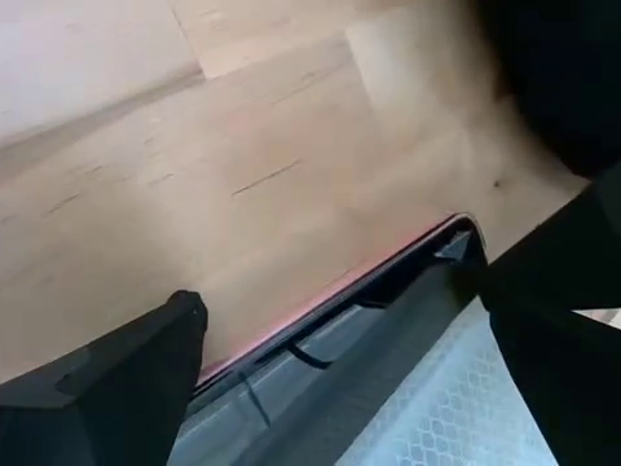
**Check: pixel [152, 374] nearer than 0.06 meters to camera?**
No

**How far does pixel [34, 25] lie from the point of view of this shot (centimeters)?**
It's about 8.3 centimeters away.

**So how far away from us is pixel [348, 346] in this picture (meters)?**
Estimated at 0.118 meters.

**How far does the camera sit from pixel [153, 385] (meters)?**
It's 0.078 meters away.

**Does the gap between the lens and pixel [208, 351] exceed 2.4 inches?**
Yes

